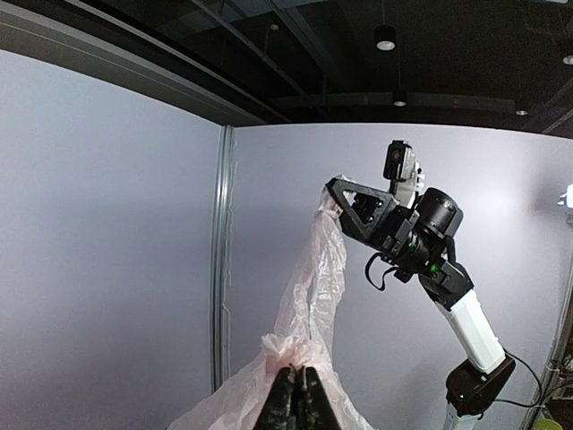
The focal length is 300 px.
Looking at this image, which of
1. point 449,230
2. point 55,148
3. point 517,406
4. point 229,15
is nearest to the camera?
point 449,230

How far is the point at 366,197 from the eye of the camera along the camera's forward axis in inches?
14.06

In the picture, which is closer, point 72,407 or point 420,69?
point 72,407

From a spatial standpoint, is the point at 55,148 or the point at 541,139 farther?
the point at 541,139

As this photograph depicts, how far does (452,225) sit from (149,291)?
27.38 inches

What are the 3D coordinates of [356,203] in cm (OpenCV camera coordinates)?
(7.8, -2.6, 36.9)

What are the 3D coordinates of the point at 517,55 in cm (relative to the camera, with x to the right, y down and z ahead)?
(220.1, -165.6, 207.7)

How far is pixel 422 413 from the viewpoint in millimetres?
689

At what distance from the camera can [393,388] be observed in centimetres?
72.7

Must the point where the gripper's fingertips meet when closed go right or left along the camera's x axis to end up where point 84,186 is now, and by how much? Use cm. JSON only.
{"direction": "left", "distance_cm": 43.1}

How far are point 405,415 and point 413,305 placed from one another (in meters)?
0.343

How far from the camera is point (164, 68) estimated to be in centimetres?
271.5

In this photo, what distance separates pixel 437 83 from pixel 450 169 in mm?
3209

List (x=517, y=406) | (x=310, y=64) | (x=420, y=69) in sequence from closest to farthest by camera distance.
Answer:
(x=517, y=406)
(x=420, y=69)
(x=310, y=64)

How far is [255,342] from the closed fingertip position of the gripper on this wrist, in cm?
88.5

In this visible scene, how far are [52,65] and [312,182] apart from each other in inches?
27.23

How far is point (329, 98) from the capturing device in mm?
3951

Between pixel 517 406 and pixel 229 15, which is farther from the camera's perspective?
pixel 229 15

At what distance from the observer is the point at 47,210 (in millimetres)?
439

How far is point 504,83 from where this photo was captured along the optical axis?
8.586ft

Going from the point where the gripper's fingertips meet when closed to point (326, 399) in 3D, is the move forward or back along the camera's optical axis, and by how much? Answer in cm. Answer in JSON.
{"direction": "back", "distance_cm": 2.3}

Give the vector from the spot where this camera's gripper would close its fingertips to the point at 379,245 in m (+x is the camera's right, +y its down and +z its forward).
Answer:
(0.097, -0.029, 0.243)

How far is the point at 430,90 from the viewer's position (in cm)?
330.2

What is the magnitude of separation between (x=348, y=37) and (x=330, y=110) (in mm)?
1414

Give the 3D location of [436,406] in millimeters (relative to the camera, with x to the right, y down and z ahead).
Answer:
(398, 508, 675)

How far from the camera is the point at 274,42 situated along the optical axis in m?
2.846

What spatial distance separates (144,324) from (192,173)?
1.436 feet
